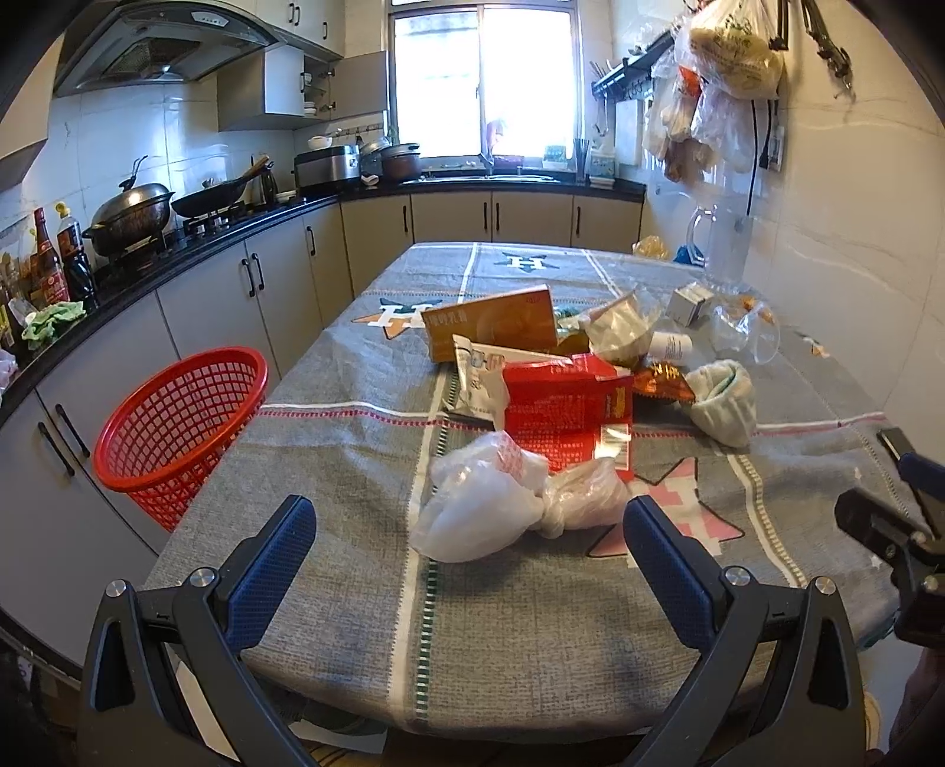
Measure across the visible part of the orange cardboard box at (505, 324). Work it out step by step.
Actual size ~ 9.8 cm
Opposite edges: (428, 341), (553, 315)
Size in the image = sqrt((553 - 428)**2 + (341 - 315)**2) = 128 px
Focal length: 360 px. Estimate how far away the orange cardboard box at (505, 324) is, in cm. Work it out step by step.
Depth = focal length * actual size / size in the image = 360 * 9.8 / 128 = 27.6 cm
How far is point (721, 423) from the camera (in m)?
0.208
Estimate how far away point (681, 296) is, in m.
0.376
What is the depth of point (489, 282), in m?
0.480
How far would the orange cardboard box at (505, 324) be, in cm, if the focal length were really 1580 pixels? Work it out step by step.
Depth = focal length * actual size / size in the image = 1580 * 9.8 / 128 = 121.0 cm
